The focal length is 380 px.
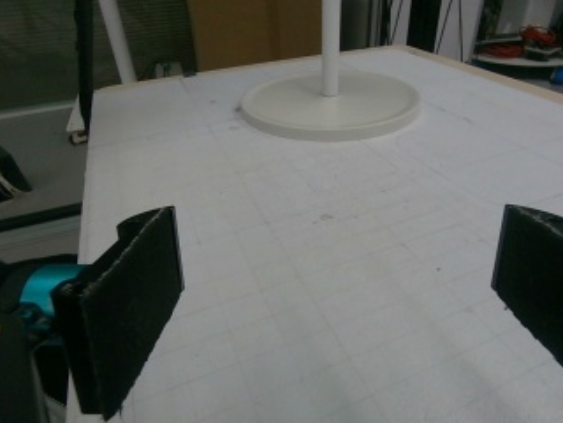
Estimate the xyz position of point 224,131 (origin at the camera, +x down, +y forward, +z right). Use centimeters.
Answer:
(-8.6, 41.2, -6.1)

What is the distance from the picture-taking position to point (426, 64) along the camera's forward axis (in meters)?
0.589

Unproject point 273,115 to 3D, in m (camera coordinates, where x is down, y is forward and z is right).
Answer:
(-0.103, 0.412, -0.008)

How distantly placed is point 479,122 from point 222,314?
13.38 inches

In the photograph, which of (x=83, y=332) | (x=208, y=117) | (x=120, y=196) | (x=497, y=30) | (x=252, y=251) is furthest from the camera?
(x=497, y=30)

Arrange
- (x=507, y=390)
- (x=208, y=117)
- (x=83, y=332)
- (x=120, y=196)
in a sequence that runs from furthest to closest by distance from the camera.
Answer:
1. (x=208, y=117)
2. (x=120, y=196)
3. (x=507, y=390)
4. (x=83, y=332)

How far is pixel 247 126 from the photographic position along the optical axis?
1.381 feet

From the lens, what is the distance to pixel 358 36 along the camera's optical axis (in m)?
2.122

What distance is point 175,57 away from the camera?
231.2 centimetres

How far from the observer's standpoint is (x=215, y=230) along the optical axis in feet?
0.876

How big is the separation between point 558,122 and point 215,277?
38.4 cm

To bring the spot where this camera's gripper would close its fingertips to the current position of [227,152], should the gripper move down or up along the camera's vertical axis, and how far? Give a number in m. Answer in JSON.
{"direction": "up", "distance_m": 0.063}

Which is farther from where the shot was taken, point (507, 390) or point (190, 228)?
point (190, 228)

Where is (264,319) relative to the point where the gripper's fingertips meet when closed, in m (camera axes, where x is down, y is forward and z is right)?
(0.050, 0.088, -0.022)

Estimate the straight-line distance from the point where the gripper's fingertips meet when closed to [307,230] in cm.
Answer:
14.9

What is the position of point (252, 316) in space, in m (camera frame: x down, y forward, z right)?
(0.055, 0.203, -0.015)

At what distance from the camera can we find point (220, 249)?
250 millimetres

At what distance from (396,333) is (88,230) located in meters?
0.219

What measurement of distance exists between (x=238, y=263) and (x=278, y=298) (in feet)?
0.129

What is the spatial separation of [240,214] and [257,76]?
0.366 meters

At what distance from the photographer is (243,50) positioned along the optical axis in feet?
5.860

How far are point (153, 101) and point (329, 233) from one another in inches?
14.35

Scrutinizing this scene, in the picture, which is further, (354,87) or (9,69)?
(9,69)

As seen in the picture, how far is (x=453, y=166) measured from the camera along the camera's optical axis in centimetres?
32.0

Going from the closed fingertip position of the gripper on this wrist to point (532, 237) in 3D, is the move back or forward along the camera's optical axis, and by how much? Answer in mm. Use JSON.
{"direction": "back", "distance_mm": 32}

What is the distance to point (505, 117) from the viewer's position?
1.318ft

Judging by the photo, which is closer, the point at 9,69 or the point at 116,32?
the point at 116,32
